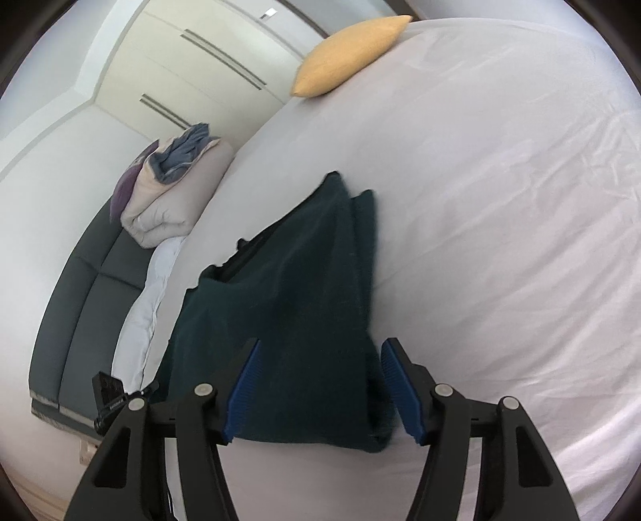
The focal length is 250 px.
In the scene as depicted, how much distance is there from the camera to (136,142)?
66.25 inches

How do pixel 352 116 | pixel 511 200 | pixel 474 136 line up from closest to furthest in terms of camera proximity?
pixel 511 200 < pixel 474 136 < pixel 352 116

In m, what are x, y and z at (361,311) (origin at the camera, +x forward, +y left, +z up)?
(0.165, -0.027, -0.023)

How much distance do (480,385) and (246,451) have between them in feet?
0.668

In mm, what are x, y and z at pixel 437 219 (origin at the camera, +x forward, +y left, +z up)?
(164, -85, 43)

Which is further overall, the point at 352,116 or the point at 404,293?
the point at 352,116

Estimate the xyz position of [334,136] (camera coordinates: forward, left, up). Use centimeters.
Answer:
(39.2, -2.3, 25.6)

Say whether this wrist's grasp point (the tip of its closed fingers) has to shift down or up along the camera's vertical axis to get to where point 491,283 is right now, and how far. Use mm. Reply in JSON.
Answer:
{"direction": "up", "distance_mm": 33}

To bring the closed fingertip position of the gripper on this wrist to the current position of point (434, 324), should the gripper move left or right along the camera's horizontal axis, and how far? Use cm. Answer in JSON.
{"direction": "right", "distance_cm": 6.6}

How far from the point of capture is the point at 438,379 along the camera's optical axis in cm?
11.6

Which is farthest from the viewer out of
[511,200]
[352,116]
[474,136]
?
[352,116]

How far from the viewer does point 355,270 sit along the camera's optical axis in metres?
0.184

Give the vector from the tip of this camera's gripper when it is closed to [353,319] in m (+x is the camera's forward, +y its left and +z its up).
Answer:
(0.036, -0.020, 0.009)

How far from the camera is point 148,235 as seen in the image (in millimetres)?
1206

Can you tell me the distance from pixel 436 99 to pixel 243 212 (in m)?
0.465

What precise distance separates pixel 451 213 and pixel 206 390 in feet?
0.587

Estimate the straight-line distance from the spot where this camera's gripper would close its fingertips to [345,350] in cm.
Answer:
3.3

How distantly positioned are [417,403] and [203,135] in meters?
1.596

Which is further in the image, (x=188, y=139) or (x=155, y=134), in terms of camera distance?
(x=155, y=134)

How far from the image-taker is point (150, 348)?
78.1cm

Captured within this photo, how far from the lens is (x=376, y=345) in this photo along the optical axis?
156 mm

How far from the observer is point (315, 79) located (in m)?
0.523

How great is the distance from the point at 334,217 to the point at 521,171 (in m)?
0.169

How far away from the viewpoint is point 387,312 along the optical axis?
0.533 feet

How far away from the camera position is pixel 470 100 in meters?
0.192

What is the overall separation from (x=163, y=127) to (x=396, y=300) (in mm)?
2756

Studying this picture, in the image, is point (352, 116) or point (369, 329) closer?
point (369, 329)
